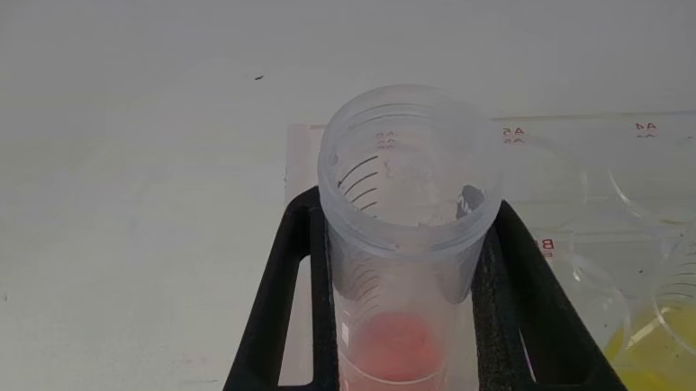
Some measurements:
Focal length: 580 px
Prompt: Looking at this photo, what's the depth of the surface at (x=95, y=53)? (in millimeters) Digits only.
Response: 298

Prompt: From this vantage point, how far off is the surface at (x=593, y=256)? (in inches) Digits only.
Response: 8.7

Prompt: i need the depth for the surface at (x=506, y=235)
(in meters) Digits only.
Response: 0.108

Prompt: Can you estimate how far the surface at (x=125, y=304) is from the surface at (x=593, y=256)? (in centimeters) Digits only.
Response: 18.0

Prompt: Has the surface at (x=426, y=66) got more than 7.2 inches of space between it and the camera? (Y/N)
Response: Y

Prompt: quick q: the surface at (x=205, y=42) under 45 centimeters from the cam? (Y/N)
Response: Y

